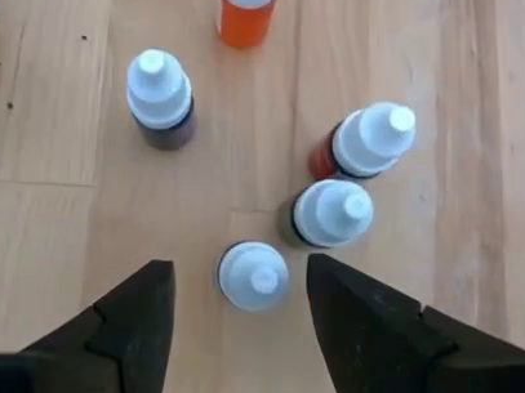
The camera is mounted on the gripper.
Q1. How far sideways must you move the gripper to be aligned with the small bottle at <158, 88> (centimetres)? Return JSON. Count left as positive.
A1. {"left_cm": 2.1}

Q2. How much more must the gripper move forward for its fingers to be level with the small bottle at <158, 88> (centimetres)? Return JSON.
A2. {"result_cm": 1.0}

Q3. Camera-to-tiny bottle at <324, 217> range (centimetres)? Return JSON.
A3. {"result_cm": 10.3}

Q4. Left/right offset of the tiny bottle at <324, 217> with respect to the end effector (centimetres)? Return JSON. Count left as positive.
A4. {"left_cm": -2.0}

